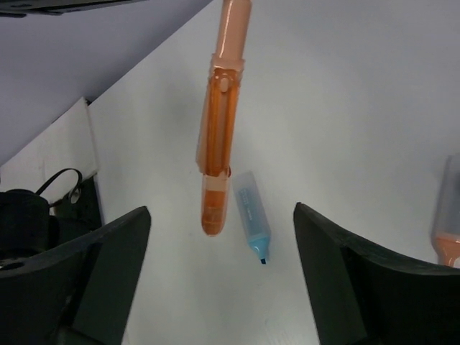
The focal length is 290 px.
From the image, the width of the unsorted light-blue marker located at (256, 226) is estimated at 0.026m.
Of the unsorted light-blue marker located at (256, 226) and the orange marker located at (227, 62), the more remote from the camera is the unsorted light-blue marker.
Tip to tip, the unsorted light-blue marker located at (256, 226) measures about 0.104m.
